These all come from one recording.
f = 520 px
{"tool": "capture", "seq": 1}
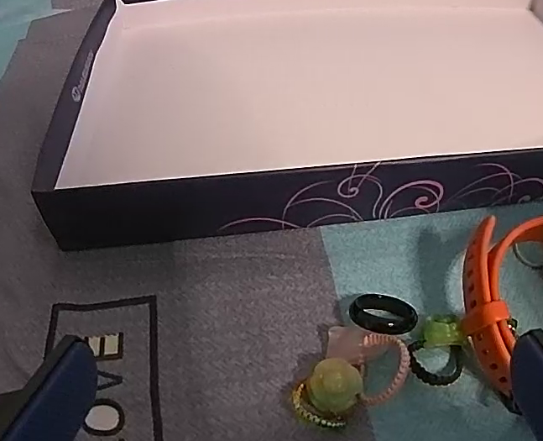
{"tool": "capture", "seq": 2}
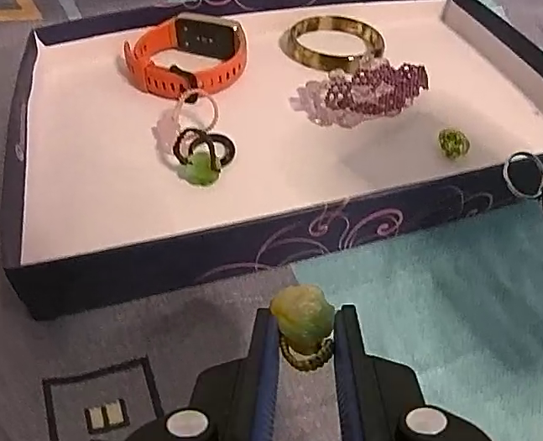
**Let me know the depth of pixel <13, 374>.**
6.4in

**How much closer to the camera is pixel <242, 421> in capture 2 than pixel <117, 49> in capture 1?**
8.1in

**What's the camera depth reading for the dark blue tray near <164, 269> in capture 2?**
7.0in

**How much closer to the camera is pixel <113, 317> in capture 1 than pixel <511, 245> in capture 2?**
1.4in

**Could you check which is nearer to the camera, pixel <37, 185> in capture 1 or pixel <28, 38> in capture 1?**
pixel <37, 185> in capture 1

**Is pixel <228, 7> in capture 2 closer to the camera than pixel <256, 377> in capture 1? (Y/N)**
N

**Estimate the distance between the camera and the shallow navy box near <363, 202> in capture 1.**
7.4in

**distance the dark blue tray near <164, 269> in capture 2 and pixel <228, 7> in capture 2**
7.7in

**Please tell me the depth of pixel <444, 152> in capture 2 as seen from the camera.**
9.8in

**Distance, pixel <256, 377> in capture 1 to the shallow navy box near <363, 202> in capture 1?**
2.9in

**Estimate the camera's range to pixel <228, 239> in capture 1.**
7.7in

